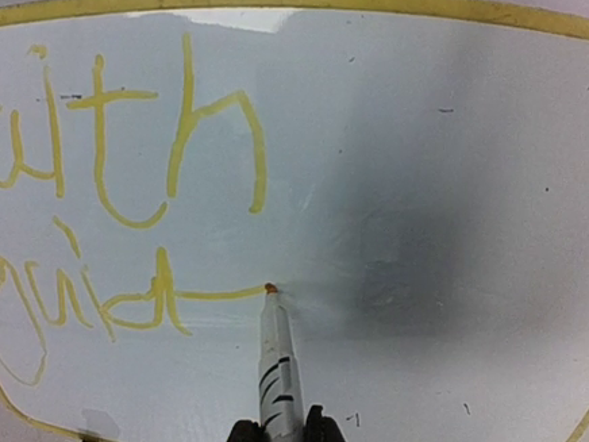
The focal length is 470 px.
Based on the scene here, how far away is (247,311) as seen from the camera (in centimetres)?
16.2

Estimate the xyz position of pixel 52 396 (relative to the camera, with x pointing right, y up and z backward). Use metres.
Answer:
(-0.125, -0.092, -0.207)

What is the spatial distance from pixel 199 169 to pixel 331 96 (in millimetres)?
45

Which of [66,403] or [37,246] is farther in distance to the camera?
[66,403]

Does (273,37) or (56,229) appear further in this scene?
(56,229)

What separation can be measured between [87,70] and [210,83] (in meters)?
0.038

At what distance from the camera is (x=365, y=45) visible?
0.112 m

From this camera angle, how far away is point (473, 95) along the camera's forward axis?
115mm

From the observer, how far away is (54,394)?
206 mm

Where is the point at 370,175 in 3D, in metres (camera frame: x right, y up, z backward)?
(0.022, 0.013, -0.131)

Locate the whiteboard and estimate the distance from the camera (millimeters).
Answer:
(427, 150), 125 millimeters

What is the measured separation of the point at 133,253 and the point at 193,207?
31mm

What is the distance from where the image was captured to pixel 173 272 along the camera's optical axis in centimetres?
15.6

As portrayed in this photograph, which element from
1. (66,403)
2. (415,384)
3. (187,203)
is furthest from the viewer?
(66,403)

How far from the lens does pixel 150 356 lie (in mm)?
181

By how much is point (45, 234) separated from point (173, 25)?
0.303 feet

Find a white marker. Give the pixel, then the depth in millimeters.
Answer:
(276, 373), 108 millimeters

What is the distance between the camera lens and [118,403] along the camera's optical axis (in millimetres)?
201

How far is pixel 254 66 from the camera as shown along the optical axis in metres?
0.117
